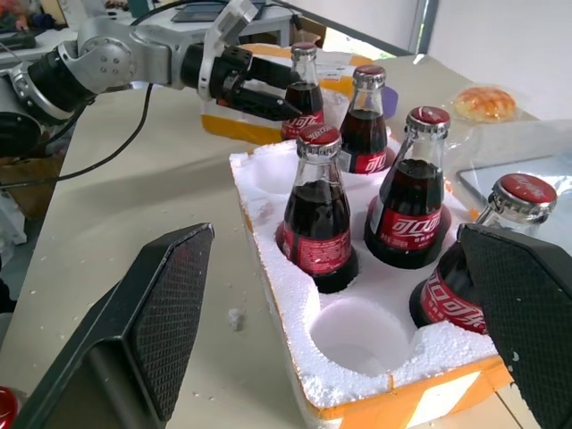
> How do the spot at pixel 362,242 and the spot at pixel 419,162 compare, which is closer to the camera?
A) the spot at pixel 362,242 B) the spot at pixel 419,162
B) the spot at pixel 419,162
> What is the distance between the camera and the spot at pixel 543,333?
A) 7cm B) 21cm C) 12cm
A) 7cm
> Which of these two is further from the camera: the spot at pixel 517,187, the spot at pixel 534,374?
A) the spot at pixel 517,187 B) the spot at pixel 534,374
A) the spot at pixel 517,187
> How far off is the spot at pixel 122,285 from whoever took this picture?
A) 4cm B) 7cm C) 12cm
B) 7cm
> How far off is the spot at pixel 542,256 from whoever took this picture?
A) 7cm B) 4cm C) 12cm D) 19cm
A) 7cm
